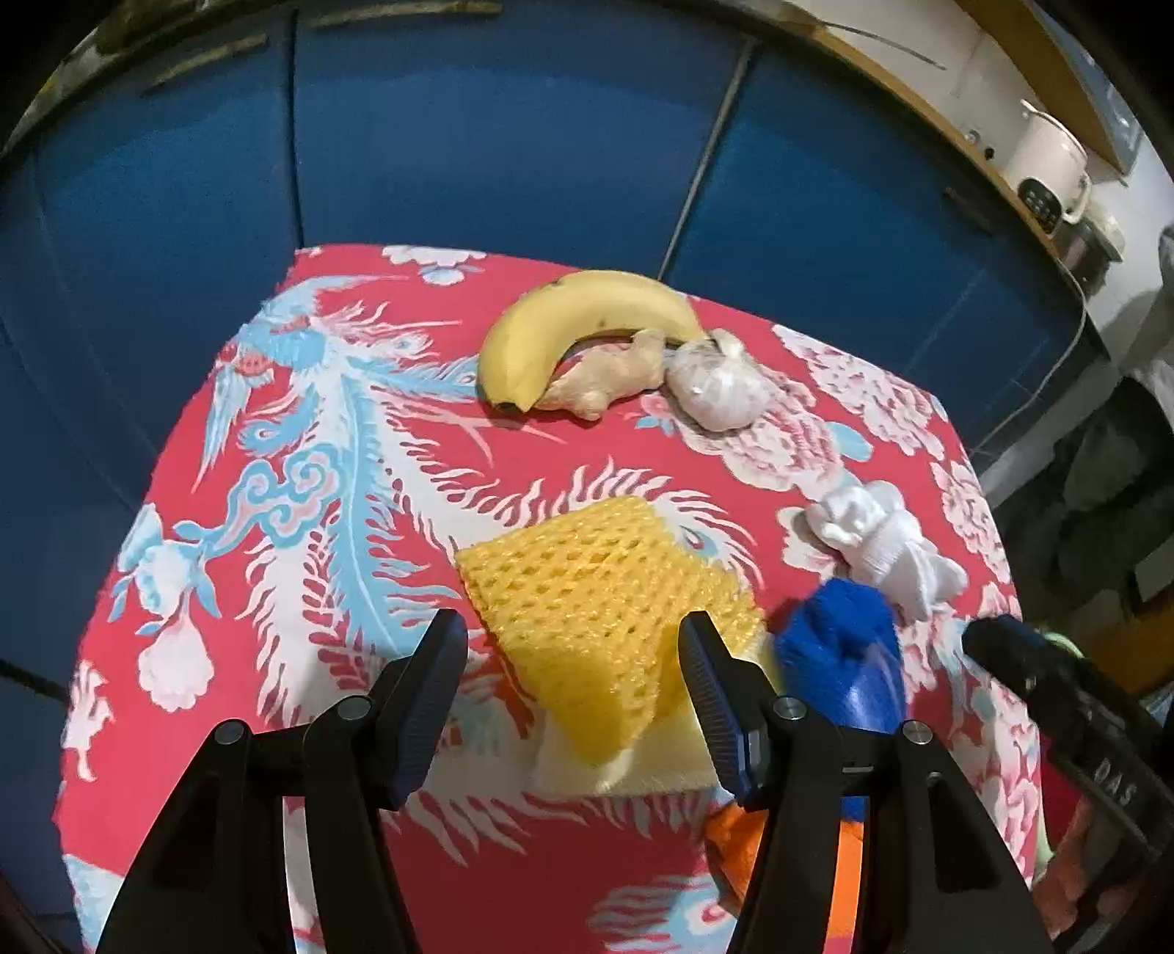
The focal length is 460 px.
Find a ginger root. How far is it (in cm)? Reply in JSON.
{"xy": [610, 375], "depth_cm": 20.4}
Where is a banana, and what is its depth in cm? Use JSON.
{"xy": [580, 323], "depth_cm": 21.8}
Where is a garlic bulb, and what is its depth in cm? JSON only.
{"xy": [720, 382], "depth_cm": 20.4}
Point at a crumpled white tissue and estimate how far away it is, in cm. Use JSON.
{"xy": [888, 544], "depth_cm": 16.6}
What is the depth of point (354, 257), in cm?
25.9
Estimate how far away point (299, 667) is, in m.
0.13
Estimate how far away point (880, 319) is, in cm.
49.1
